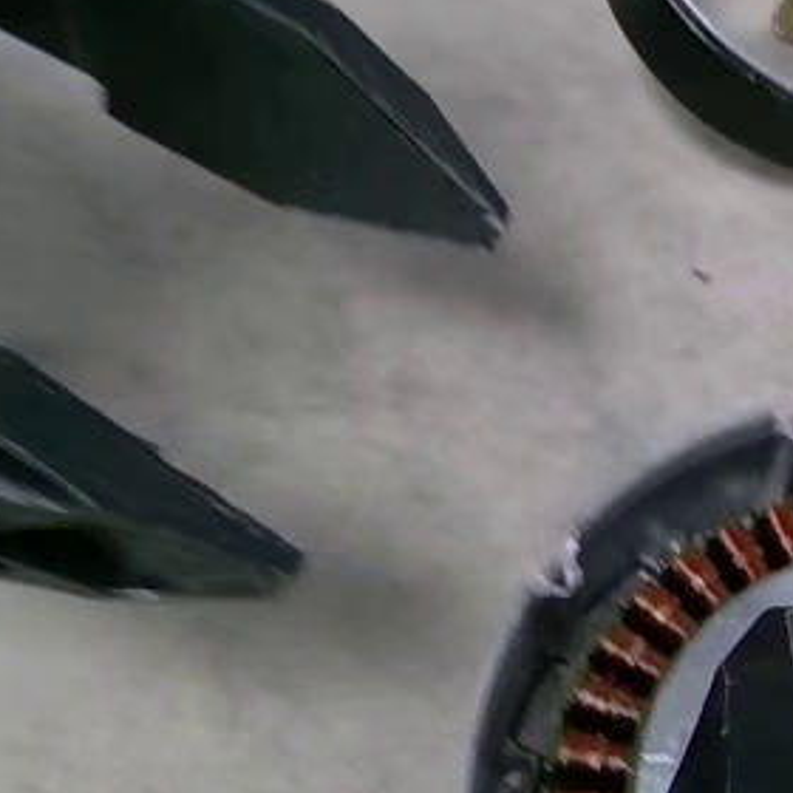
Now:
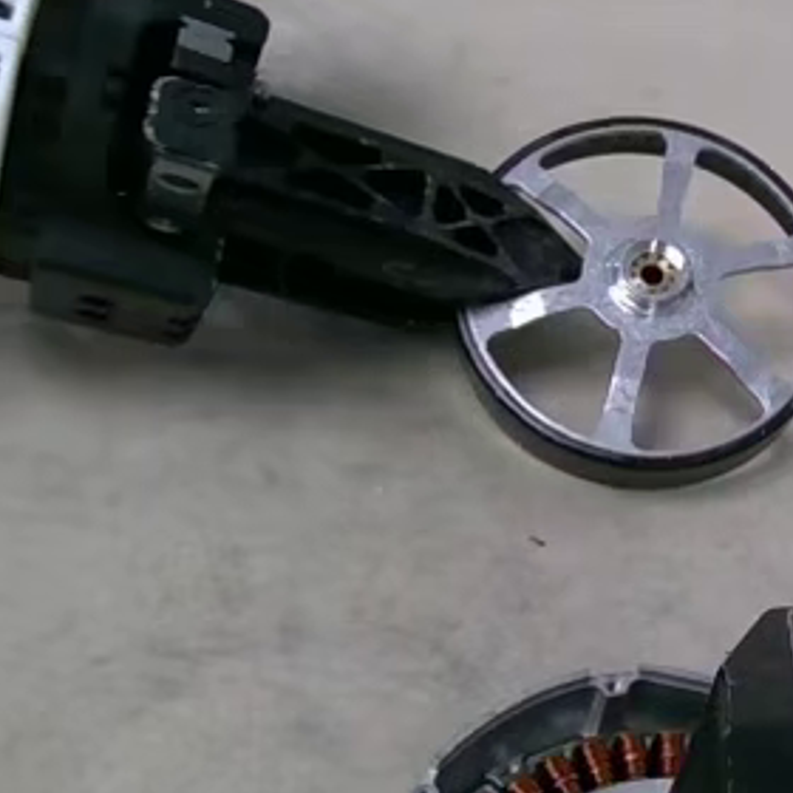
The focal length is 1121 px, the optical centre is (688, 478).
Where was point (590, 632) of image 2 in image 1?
[773, 384]
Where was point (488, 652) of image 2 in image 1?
[646, 408]
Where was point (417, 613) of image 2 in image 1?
[556, 361]
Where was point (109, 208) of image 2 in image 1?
moved
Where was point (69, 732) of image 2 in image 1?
hidden
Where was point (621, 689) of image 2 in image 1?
out of view
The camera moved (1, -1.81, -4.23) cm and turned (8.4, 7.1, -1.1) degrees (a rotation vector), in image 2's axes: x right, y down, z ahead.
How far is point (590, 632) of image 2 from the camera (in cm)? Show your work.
Match in image 1: (773, 384)
Lens distortion: small
With the camera's turn undone = (773, 384) rotated by (-8.4, -7.1, 1.1) degrees = (634, 549)
Disparity in y = 549 - 632 = -83 px
Pixels from centre = 549 - 478 = 71 px
Depth = (focal length × move down - pixels from centre × move ahead) / disparity = (1121 × (-1.81) - 71 × (-4.23)) / (-83) = (-2029.01 - (-300.33)) / (-83) = -1728.68 / (-83) = 20.8 cm
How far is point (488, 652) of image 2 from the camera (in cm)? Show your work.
Match in image 1: (646, 408)
Lens distortion: small
With the camera's turn undone = (646, 408) rotated by (-8.4, -7.1, 1.1) degrees = (505, 571)
Disparity in y = 571 - 652 = -81 px
Pixels from centre = 571 - 478 = 93 px
Depth = (focal length × move down - pixels from centre × move ahead) / disparity = (1121 × (-1.81) - 93 × (-4.23)) / (-81) = (-2029.01 - (-393.39)) / (-81) = -1635.62 / (-81) = 20.2 cm
